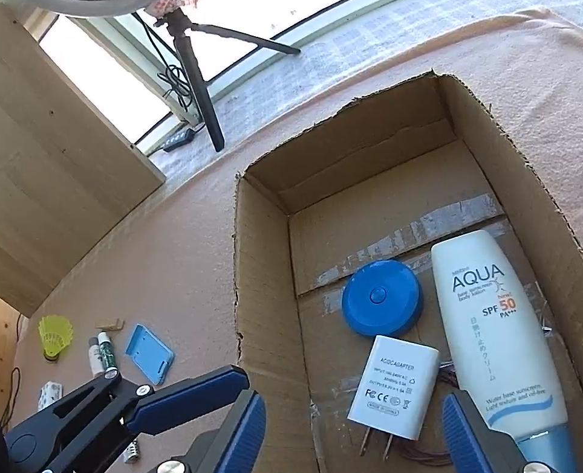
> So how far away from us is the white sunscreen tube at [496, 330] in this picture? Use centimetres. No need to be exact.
15 centimetres
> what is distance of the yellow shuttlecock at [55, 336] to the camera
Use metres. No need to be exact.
0.49 metres
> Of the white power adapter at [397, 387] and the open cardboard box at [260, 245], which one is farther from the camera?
The open cardboard box
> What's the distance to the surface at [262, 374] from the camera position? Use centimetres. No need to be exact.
20 centimetres
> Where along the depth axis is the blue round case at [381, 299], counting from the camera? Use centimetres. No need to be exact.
21 centimetres
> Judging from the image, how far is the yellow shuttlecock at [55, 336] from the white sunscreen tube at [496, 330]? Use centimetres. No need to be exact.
59 centimetres
